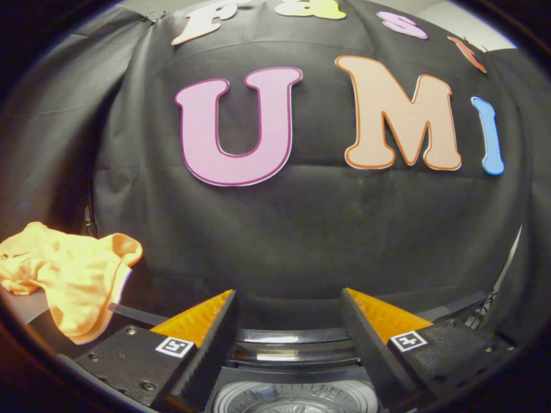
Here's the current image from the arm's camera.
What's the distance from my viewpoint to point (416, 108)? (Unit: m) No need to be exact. 0.33 meters
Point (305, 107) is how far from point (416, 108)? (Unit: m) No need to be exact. 0.26 meters
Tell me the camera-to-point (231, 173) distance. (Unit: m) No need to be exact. 0.41 meters
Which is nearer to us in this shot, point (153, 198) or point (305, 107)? point (305, 107)
